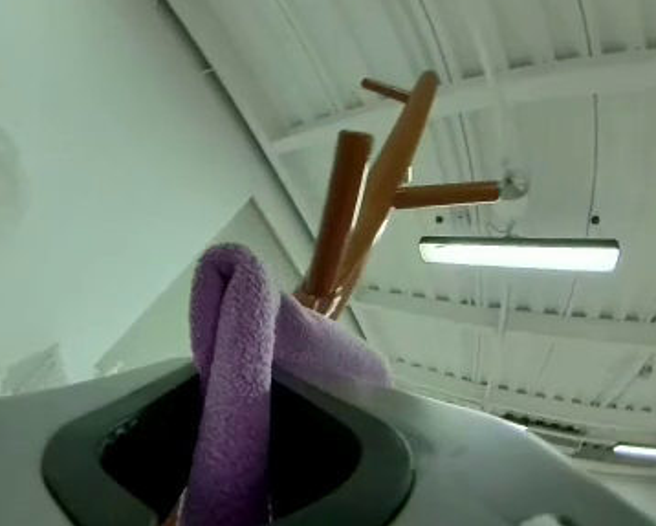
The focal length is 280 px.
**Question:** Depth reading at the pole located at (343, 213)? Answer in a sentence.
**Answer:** By my estimate, the pole located at (343, 213) is 143 millimeters from the camera.

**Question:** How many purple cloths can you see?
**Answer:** There is one purple cloth.

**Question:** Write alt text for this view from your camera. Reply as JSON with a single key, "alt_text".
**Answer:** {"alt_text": "Upward view of a fuzzy purple cloth in front of a brown wooden rack with pegs, beneath a white industrial ceiling with lit light fixtures."}

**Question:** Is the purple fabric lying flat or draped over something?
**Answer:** It is draped and folded over, hanging down rather than lying flat.

